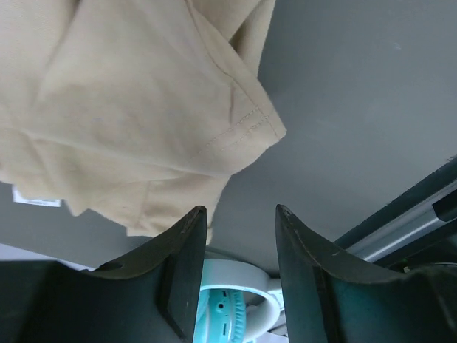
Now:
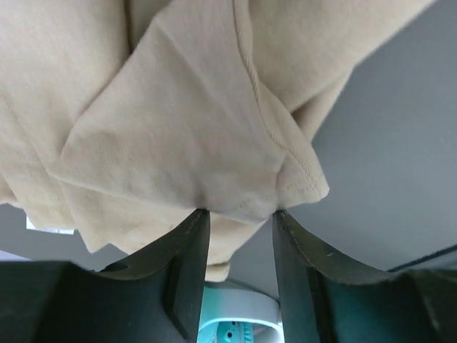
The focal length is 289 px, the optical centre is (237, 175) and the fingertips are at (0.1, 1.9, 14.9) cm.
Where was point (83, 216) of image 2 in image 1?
[63, 178]
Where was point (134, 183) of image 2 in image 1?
[103, 133]
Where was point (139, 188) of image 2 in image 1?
[108, 139]
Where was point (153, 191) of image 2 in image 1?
[123, 140]
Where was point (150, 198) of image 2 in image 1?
[120, 149]
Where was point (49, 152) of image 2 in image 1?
[23, 111]
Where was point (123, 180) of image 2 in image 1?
[93, 130]
